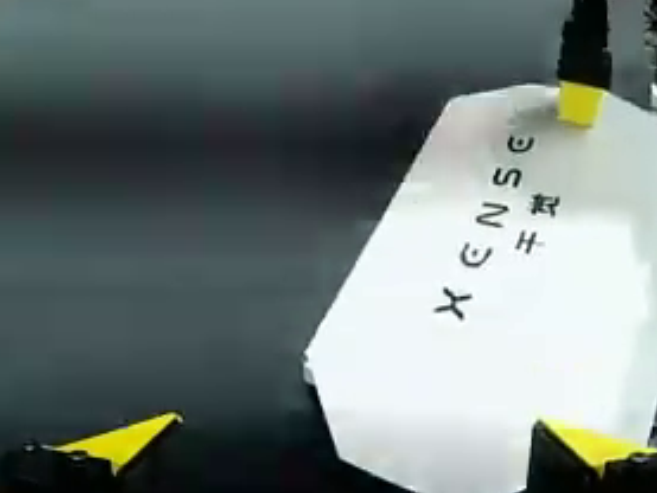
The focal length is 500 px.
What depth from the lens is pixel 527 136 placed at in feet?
0.940

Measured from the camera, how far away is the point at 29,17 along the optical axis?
1.344ft

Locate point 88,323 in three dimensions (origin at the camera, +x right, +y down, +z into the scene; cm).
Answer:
(-14.6, 4.6, 27.8)

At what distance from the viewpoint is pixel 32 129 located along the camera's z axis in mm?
343

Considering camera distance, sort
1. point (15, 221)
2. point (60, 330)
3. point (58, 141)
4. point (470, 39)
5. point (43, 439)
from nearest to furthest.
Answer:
point (43, 439) < point (60, 330) < point (15, 221) < point (58, 141) < point (470, 39)

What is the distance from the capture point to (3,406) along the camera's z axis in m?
0.251

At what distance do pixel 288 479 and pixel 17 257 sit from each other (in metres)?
0.228

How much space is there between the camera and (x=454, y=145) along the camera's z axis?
0.307 meters

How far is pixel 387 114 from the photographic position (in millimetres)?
349

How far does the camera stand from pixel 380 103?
354mm

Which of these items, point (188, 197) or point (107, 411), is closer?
point (107, 411)

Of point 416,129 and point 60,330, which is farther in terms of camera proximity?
point 416,129

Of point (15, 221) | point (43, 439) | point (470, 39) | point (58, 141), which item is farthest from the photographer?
point (470, 39)

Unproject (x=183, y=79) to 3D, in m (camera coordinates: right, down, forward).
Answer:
(-0.113, -0.129, 0.363)

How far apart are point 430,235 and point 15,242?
0.904ft

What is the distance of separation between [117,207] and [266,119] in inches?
4.73

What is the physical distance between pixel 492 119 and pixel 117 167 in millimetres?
256

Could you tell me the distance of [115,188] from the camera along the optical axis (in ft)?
1.046

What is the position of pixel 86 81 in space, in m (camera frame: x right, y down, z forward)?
(-0.201, -0.135, 0.364)

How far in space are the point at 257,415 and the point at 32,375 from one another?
14.4cm

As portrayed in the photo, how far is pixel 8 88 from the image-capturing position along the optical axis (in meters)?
0.365

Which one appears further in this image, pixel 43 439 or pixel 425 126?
pixel 425 126
